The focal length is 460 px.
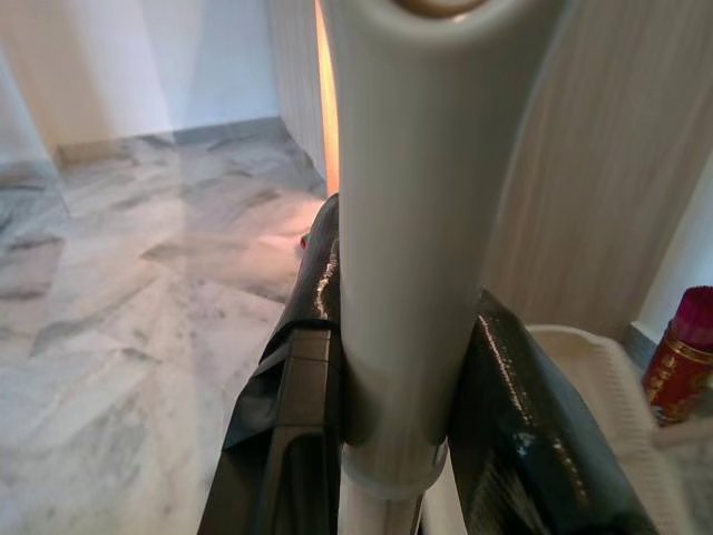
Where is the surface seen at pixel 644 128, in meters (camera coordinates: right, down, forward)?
(0.479, -0.235, 0.765)

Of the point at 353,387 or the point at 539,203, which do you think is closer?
the point at 353,387

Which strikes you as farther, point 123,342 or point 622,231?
point 123,342

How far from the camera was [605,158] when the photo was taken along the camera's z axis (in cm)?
76.7

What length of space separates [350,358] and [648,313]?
1145mm

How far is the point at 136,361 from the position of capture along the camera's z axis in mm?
1109

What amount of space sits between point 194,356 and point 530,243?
81.8 cm

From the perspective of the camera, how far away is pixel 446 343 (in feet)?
0.21

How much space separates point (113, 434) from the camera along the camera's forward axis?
0.94 meters

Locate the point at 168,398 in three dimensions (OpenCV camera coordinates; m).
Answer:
(-0.427, 0.291, 1.011)

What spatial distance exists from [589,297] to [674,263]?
18.5cm

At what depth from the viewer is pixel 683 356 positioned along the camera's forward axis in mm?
816

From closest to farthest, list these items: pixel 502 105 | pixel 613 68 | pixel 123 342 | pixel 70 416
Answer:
pixel 502 105 < pixel 613 68 < pixel 70 416 < pixel 123 342

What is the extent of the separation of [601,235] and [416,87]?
90.7 cm

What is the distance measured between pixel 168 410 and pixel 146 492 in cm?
17.9

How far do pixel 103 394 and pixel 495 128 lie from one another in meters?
1.18

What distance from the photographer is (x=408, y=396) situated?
0.07m

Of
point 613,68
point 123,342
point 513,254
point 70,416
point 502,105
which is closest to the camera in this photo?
point 502,105

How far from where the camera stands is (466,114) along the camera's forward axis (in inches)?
2.44

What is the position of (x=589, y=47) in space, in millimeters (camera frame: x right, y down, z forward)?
(318, -306, 629)

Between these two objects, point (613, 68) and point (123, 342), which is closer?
point (613, 68)

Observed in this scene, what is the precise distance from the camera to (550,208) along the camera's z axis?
2.558ft

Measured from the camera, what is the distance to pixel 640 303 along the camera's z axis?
39.97 inches
